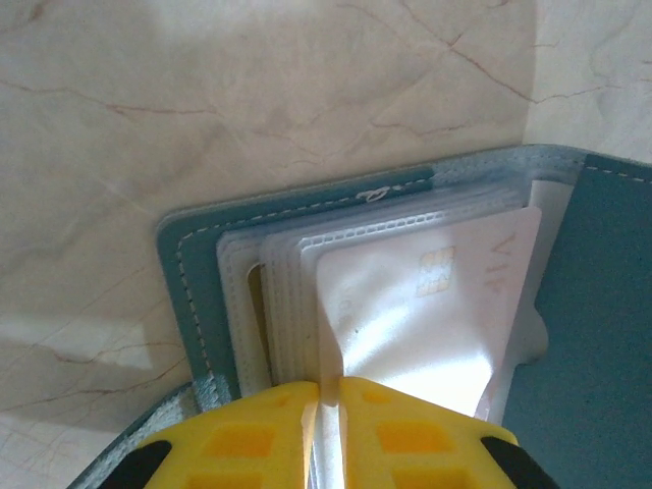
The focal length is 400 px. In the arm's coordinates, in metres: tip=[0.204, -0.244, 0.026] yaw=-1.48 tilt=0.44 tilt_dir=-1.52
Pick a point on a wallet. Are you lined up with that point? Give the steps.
Wallet: pixel (576, 406)
Going straight down, the gripper lands at: (323, 397)
Error right in the image ≈ 0.063 m
Error up in the image ≈ -0.013 m
Image right, in the arm's axes = (cos(yaw), sin(yaw)) = (cos(-1.48), sin(-1.48)) = (0.091, -0.996)
Image up, in the arm's axes = (-sin(yaw), cos(yaw)) = (0.996, 0.091)
Move = error right · image right + error up · image up = 0.063 · (0.091, -0.996) + (-0.013) · (0.996, 0.091) = (-0.007, -0.064) m
New position = tip + move = (0.204, -0.244) + (-0.007, -0.064) = (0.197, -0.308) m
Distance to move = √((-0.007)² + (-0.064)²) = 0.064 m
Lined up (within 0.02 m)? 0.064 ≥ 0.02, so no
